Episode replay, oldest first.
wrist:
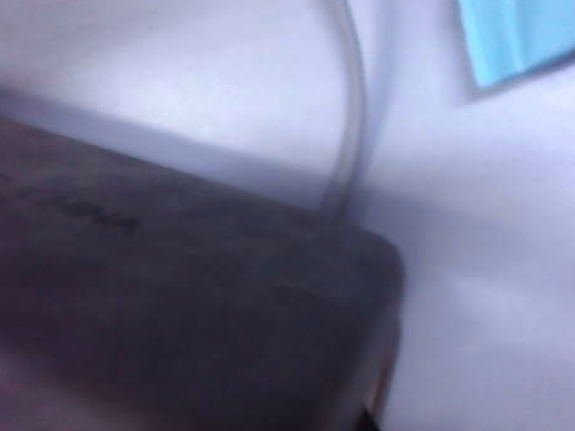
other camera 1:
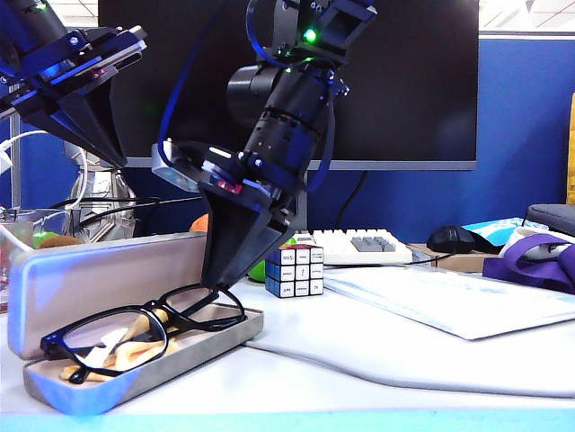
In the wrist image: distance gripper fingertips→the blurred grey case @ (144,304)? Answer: around 0.036 m
